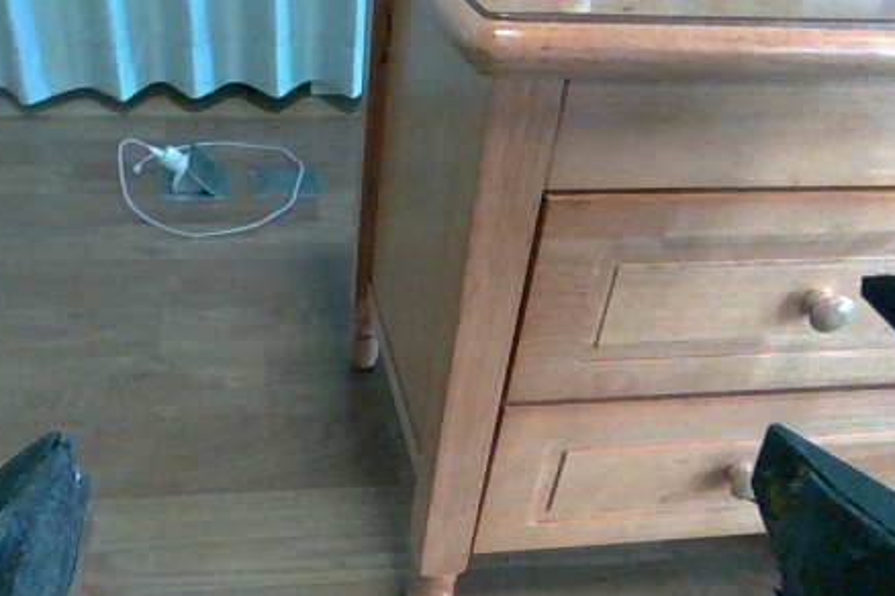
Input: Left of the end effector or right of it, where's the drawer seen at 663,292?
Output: Right.
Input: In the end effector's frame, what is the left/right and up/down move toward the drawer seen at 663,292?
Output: 19.1 cm right, 16.7 cm down.
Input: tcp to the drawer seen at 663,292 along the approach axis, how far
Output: 34.3 cm.
